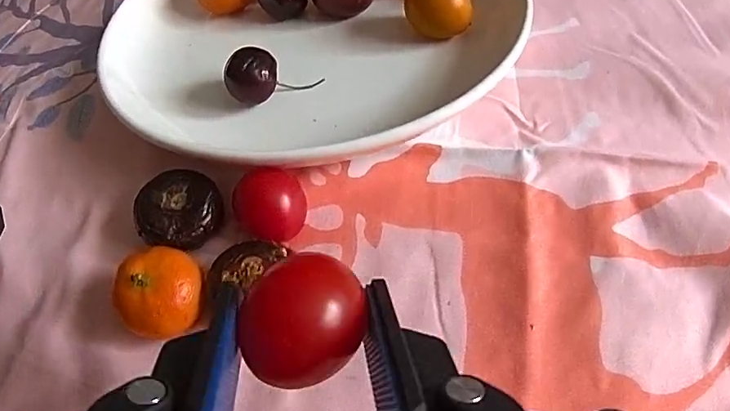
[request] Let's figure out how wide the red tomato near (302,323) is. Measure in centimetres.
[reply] 3.1 cm
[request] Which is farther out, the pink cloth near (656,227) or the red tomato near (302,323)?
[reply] The pink cloth
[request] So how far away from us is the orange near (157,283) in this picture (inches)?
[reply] 7.2 in
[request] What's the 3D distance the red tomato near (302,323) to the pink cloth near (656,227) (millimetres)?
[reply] 170 mm
